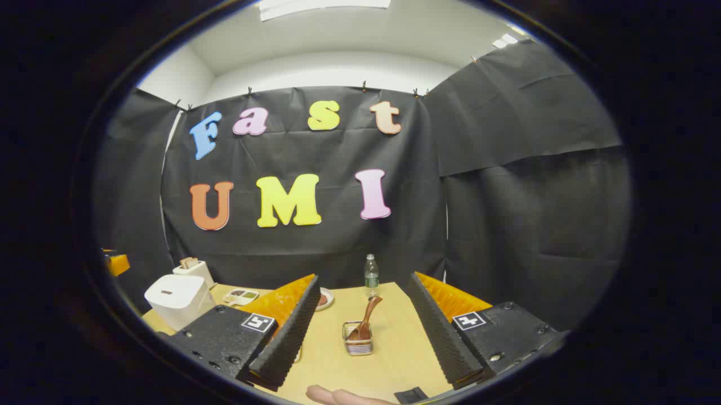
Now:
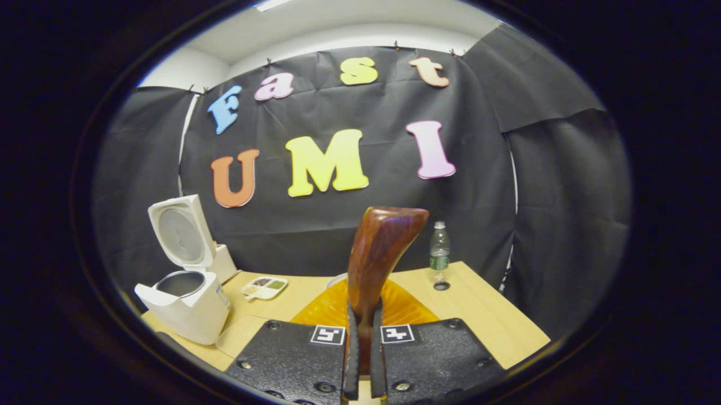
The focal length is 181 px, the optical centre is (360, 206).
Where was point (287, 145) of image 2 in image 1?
[257, 182]
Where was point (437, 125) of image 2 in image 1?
[381, 173]
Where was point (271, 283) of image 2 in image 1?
[245, 294]
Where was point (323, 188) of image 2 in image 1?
[285, 222]
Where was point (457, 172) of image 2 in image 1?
[392, 214]
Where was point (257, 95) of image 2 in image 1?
[234, 128]
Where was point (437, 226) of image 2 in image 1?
[368, 257]
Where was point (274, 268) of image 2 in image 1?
[245, 282]
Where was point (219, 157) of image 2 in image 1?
[197, 183]
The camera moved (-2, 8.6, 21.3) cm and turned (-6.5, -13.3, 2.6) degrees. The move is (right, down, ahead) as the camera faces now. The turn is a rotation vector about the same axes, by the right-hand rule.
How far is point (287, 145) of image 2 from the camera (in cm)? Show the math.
Same point in image 1: (257, 182)
Lens distortion: too large to triangulate
Depth ≈ 72.4 cm
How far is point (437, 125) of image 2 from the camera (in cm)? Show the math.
Same point in image 1: (381, 173)
Lens distortion: too large to triangulate
Depth ≈ 68.8 cm
